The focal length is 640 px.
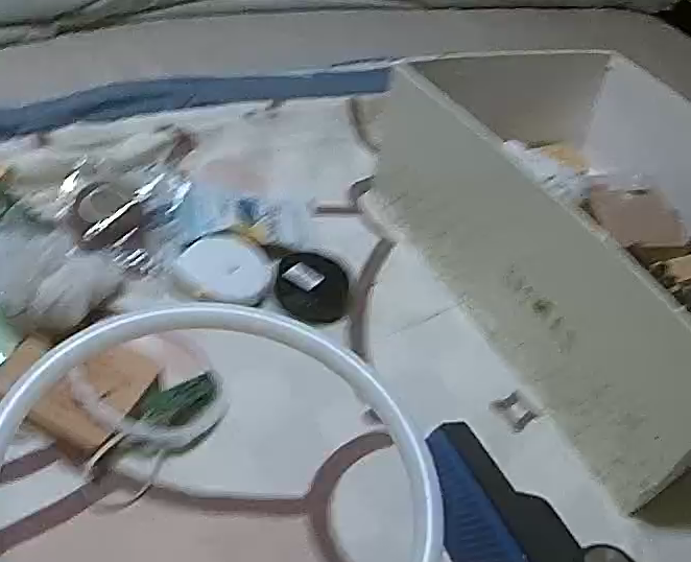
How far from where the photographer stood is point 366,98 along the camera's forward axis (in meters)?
0.549

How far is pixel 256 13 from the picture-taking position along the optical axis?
783 mm

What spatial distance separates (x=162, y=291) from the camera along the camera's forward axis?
1.211 feet

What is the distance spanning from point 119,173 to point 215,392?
0.523 ft

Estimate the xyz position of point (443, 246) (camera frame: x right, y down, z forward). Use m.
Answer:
(0.066, -0.023, 0.430)

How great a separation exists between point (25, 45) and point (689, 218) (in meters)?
0.703

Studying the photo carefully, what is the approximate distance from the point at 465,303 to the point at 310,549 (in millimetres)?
206

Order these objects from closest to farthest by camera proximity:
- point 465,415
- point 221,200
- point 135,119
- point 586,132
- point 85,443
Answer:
point 85,443 < point 465,415 < point 221,200 < point 135,119 < point 586,132

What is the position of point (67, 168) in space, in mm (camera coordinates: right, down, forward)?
(-184, -76, 395)

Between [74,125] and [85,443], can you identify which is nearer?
[85,443]

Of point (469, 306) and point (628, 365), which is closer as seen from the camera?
point (628, 365)

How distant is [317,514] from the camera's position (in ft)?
0.937

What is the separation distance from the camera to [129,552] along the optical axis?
9.76 inches

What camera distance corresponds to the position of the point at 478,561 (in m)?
0.093

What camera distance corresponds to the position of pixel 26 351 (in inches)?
11.81

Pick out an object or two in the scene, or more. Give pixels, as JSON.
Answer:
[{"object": "white ring", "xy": [93, 368]}]

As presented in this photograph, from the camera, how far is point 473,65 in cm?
46.6

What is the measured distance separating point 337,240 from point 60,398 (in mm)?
222
